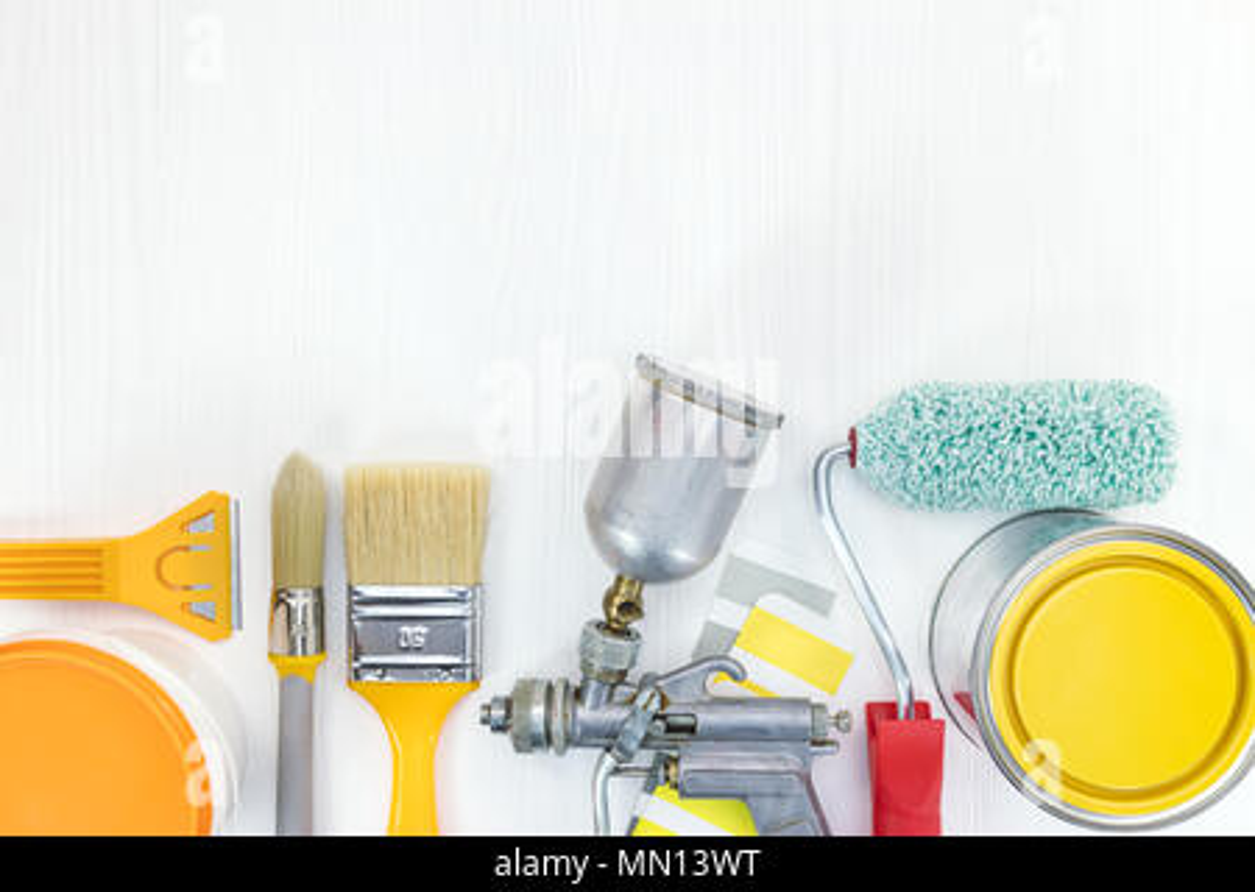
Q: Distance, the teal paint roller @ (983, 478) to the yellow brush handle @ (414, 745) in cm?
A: 24 cm
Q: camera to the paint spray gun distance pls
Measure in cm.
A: 56 cm
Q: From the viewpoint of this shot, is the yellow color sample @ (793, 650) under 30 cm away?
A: No
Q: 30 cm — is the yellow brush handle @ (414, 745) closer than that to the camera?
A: No
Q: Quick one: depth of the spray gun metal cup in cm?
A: 56 cm
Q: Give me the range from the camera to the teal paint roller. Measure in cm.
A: 56 cm
